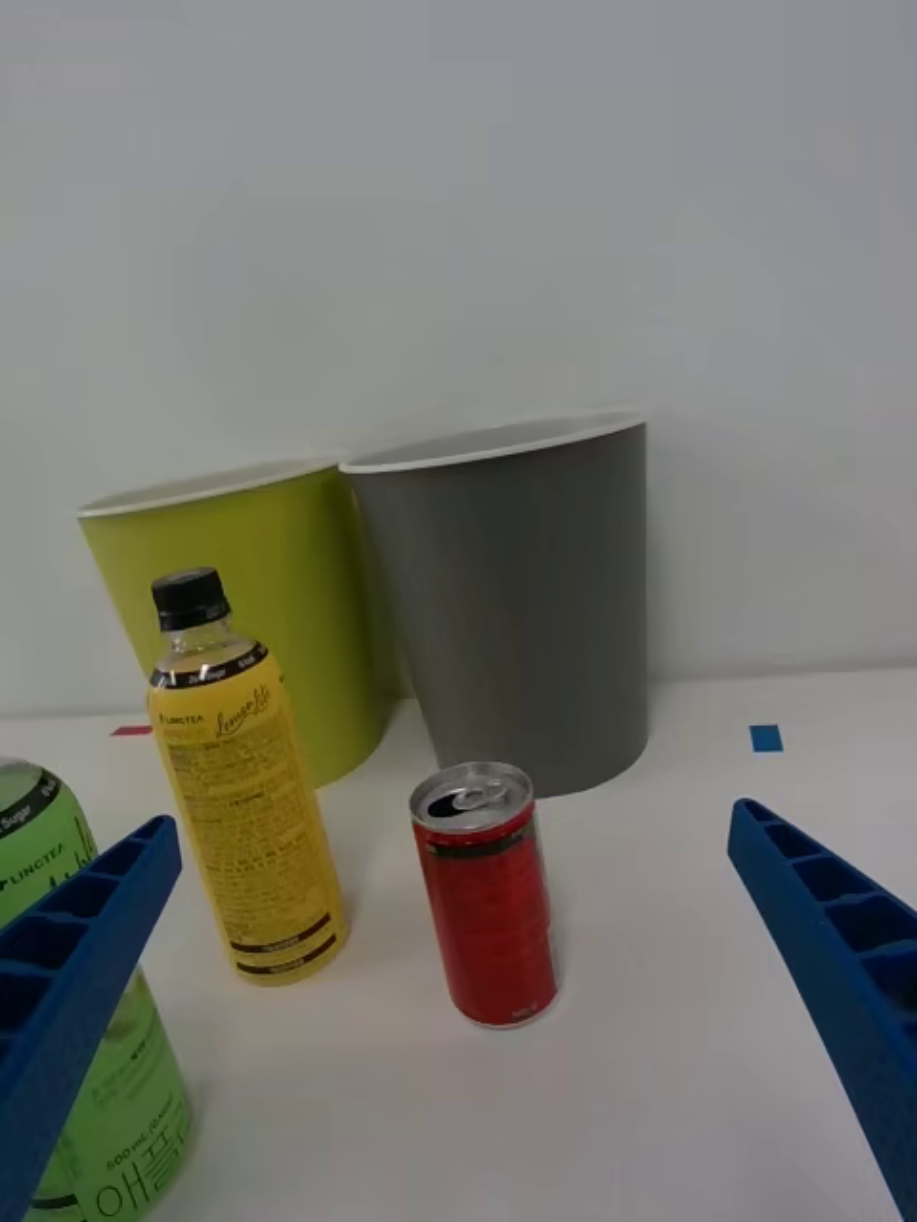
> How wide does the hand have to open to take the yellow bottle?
6.1 cm
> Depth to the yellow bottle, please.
33.8 cm
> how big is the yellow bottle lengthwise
20.7 cm
